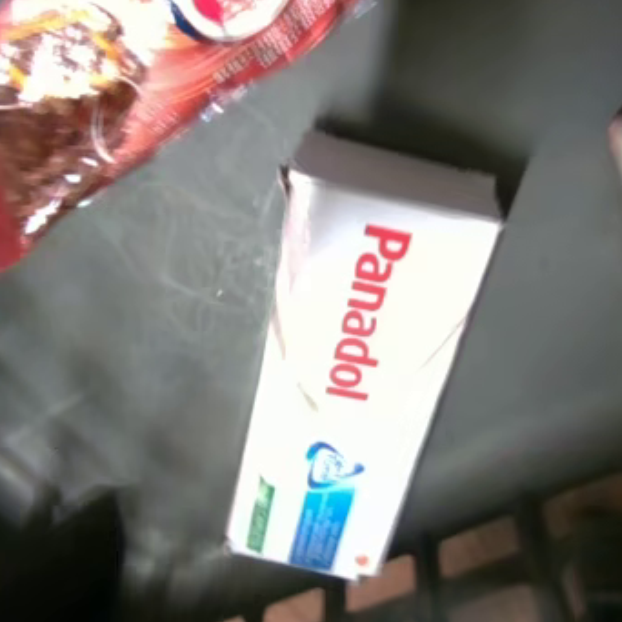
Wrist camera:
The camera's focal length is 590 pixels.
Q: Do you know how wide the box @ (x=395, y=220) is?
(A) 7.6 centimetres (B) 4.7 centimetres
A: (B)
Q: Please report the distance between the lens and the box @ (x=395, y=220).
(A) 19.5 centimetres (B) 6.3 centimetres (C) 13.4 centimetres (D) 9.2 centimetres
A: (C)
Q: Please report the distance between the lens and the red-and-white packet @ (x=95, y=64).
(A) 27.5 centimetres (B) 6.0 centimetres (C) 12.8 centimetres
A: (C)
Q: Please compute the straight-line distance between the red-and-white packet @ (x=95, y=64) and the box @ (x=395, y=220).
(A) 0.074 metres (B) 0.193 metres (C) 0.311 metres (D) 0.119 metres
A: (A)
